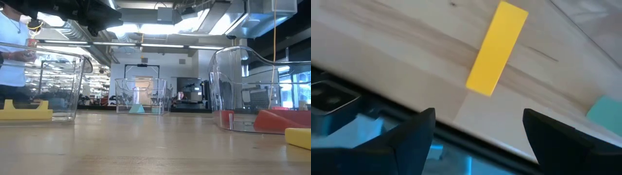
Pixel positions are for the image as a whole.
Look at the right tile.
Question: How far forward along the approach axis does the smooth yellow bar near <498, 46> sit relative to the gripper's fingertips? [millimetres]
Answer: approximately 63 millimetres

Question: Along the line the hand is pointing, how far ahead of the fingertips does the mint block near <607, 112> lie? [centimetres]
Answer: approximately 6.0 centimetres

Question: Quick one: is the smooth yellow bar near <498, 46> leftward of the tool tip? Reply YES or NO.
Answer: NO

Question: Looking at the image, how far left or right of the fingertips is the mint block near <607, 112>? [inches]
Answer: right 6.0 inches

